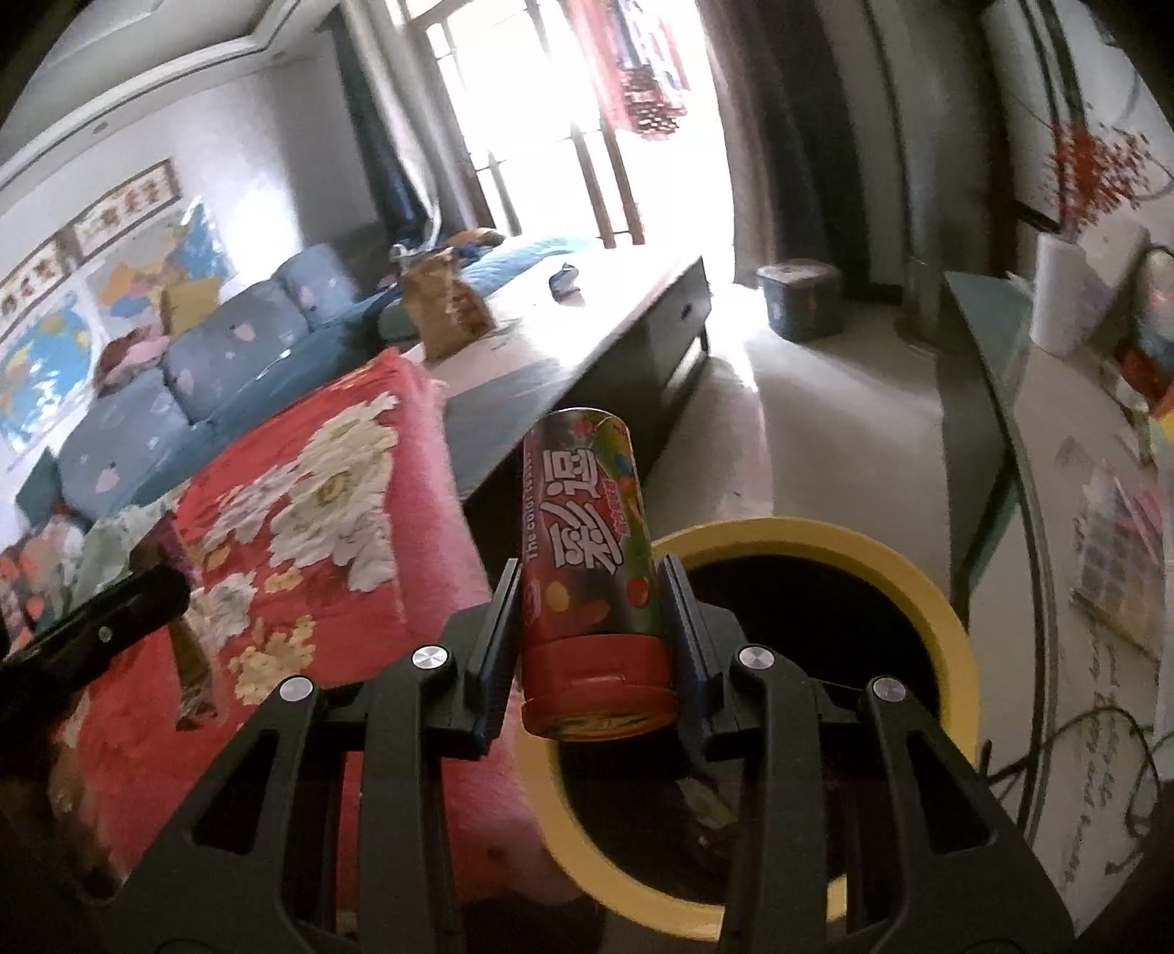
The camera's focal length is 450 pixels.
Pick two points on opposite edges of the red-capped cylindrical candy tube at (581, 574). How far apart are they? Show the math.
Real size ≈ 3.1 cm
Opposite edges: (522, 577), (654, 571)
Size in the image = √((654 - 522)² + (577 - 571)²) = 132 px
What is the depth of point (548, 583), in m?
0.099
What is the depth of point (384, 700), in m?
0.063
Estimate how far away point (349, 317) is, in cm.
211.4
